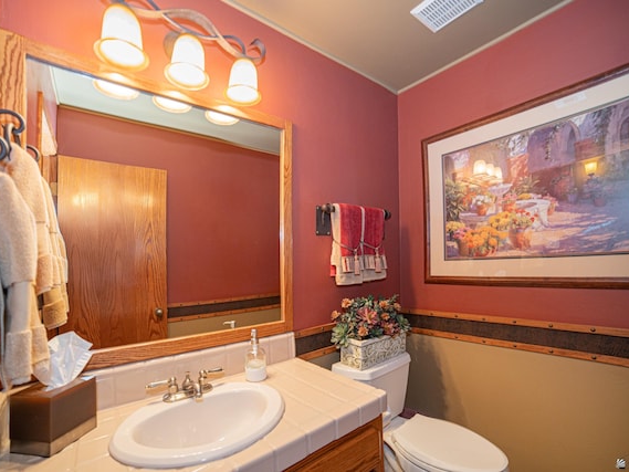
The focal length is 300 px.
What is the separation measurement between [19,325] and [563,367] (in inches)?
73.9

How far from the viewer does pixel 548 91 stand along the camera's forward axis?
1.44 metres

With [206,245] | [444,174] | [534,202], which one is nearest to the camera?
[206,245]

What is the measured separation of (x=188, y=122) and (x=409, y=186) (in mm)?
1376

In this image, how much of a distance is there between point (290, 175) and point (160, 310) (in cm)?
79

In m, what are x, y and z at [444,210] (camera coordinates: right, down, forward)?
(0.76, -0.15, 1.78)

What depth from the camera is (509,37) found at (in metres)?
1.55

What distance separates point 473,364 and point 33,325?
6.00 ft

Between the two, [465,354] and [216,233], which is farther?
[465,354]

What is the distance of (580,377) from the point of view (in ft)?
4.36

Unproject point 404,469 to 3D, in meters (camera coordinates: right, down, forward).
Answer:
(0.37, 0.96, 1.25)

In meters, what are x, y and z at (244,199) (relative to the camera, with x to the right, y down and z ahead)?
(-0.32, -0.17, 1.35)

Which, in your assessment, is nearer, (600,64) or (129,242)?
(129,242)

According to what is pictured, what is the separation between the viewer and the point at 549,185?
4.65ft

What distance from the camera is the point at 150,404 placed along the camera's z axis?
3.09 ft

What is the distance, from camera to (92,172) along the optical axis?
978 mm

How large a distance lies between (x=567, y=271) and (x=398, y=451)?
1.08 meters

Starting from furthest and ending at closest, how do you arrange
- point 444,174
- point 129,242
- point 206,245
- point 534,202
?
point 444,174, point 534,202, point 206,245, point 129,242

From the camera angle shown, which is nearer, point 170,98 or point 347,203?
point 170,98

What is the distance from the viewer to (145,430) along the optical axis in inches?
33.2

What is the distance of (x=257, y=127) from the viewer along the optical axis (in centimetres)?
134

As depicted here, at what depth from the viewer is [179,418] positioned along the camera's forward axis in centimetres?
93

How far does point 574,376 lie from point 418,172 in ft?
4.12
